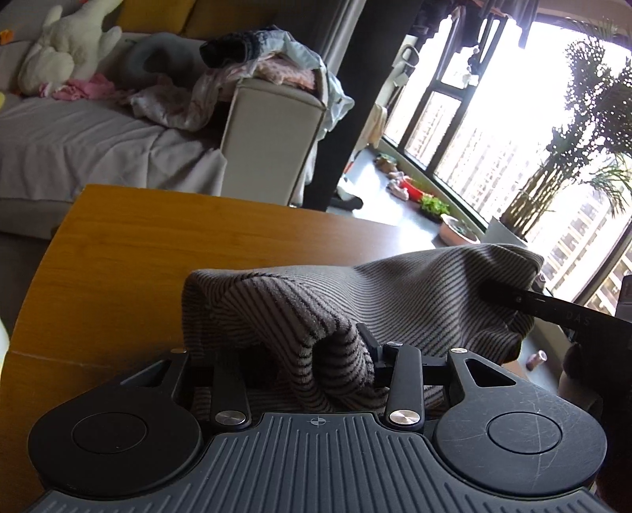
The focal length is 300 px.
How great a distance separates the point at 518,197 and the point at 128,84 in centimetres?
222.4

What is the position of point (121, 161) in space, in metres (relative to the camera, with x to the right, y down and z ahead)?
(-0.515, -0.262, 0.626)

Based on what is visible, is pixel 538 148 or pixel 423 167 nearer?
pixel 538 148

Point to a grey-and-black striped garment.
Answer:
(395, 292)

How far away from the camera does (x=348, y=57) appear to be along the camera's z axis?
102.5cm

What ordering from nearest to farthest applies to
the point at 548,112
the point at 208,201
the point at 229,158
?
the point at 208,201
the point at 229,158
the point at 548,112

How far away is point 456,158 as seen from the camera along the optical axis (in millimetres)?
2625

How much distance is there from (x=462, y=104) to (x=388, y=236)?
9.313ft

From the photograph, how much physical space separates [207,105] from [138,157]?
0.234 metres

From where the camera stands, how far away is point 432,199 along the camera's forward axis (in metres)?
2.413

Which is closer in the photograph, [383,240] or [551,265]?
[383,240]

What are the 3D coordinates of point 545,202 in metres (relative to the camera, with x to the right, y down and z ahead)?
(1.444, -0.366, 1.424)

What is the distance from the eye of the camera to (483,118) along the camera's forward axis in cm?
225.6

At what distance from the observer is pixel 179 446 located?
4.8 centimetres

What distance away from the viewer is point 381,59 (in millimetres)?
1080

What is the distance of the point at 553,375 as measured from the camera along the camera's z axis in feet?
4.109

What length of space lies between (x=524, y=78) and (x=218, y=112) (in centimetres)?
261.6

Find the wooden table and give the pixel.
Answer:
(157, 245)

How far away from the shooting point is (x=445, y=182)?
276.6 cm
